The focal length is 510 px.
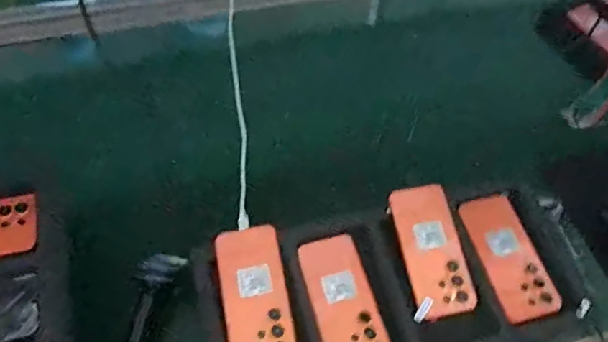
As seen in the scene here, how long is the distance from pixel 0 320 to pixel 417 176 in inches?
21.86

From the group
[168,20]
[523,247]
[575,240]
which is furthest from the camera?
[168,20]

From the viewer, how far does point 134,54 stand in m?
1.073

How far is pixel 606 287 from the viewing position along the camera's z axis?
76.8 cm

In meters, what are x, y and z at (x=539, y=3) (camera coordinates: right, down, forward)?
(0.537, -0.381, 1.159)

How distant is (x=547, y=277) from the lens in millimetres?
676

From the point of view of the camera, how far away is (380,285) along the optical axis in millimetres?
669

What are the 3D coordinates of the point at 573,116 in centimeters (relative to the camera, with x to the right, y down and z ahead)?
(49.7, -10.2, 93.8)

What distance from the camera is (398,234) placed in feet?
2.253

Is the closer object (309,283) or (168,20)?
(309,283)

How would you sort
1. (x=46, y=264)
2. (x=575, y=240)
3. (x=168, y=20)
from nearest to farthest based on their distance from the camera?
(x=46, y=264)
(x=575, y=240)
(x=168, y=20)

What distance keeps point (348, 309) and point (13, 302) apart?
405mm

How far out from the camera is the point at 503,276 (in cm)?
68.0

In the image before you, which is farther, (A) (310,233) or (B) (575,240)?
(B) (575,240)

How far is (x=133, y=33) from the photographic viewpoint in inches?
42.05

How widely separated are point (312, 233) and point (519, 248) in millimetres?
287

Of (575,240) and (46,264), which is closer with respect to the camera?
(46,264)

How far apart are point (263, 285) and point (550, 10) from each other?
94.3cm

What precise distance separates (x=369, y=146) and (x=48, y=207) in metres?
0.437

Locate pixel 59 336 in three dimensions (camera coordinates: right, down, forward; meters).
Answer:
(-0.294, 0.199, 0.611)

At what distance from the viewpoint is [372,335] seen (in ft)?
2.073

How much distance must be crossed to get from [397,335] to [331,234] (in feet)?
0.503

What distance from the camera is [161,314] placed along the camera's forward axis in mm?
709
